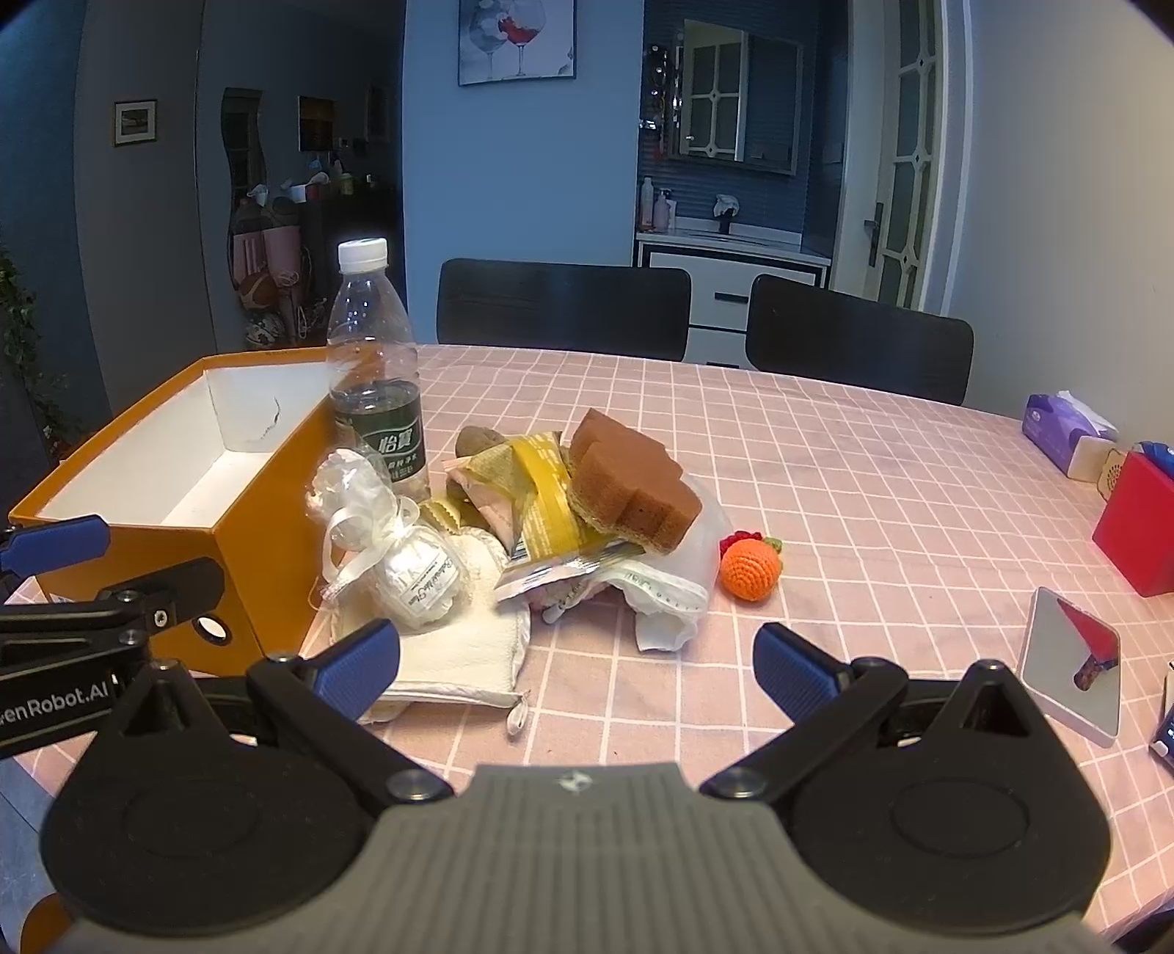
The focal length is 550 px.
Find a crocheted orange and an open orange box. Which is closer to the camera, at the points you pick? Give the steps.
Crocheted orange: pixel (749, 569), depth ≈ 34.8 cm
Open orange box: pixel (243, 544), depth ≈ 25.0 cm
Comparison: 25.0 < 34.8
Answer: open orange box
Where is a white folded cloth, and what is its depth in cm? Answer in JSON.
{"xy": [456, 646], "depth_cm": 29.7}
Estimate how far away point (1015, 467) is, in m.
0.562
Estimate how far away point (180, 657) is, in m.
0.268
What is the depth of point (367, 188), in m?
2.991
